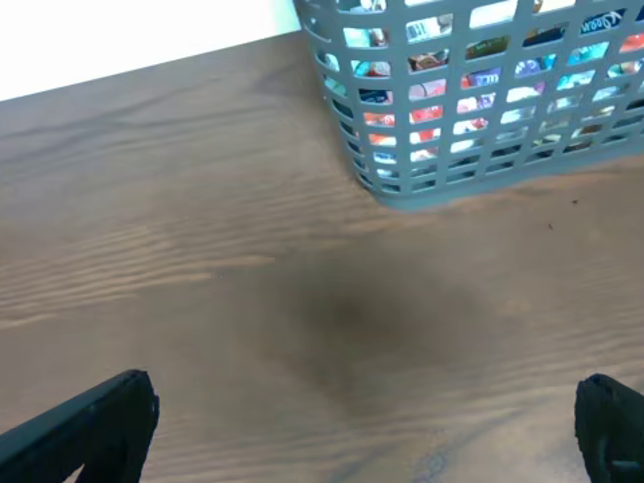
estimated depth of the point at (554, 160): 38 centimeters.
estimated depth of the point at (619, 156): 41 centimeters.
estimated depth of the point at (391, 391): 34 centimeters.
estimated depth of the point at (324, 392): 35 centimeters.
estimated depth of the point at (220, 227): 46 centimeters.
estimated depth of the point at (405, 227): 42 centimeters.
